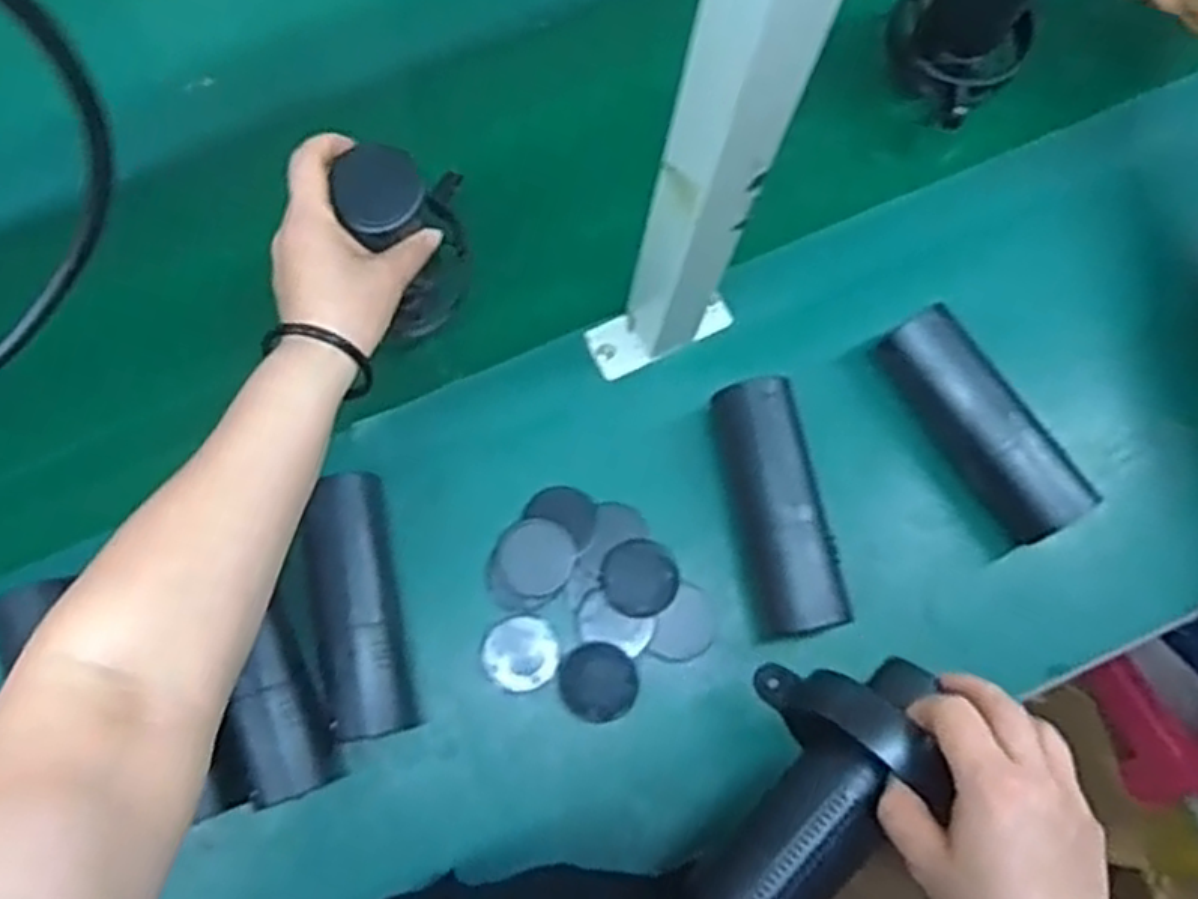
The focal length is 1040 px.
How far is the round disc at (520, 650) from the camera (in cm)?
67.8
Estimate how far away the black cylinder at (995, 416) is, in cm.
68.4
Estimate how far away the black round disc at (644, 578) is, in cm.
68.2
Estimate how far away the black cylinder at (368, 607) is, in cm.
67.1
